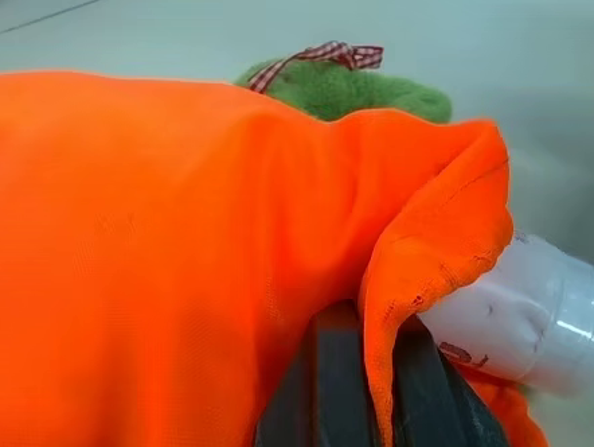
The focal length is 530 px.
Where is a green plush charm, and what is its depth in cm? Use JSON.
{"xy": [325, 81], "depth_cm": 19.1}
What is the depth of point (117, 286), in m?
0.085
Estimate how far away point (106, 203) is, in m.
0.094
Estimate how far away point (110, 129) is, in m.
0.107
